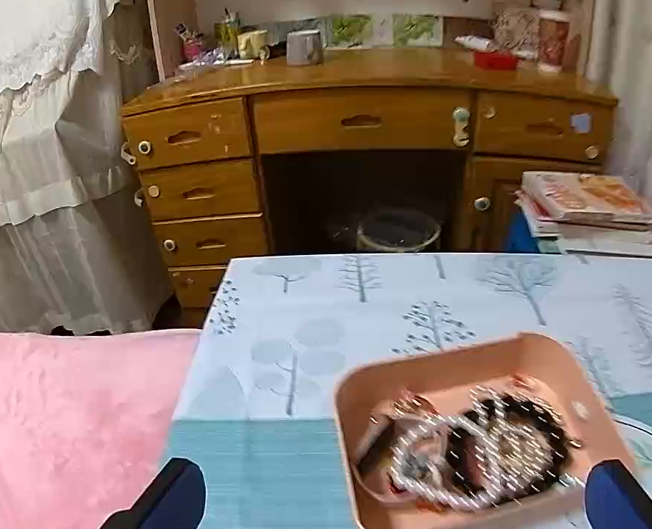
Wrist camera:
<question>Estimate how far from the lens point column 189, row 323 is. Report lengths in centimeters.</question>
<answer>About 138.1 centimeters.</answer>
<question>Estimate how far from the lens point column 208, row 474 is. Report lengths in centimeters.</question>
<answer>About 29.5 centimeters.</answer>
<question>Estimate how far from the lens point column 62, row 449 is. Report lengths in centimeters.</question>
<answer>About 46.0 centimeters.</answer>
<question>Estimate how far from the lens point column 512, row 186 is. Report lengths in centimeters.</question>
<answer>About 101.0 centimeters.</answer>
<question>Estimate how far from the lens point column 262, row 522 is. Report lengths in centimeters.</question>
<answer>About 26.1 centimeters.</answer>
<question>Estimate how far from the lens point column 338, row 121 is. Report lengths in centimeters.</question>
<answer>About 98.3 centimeters.</answer>
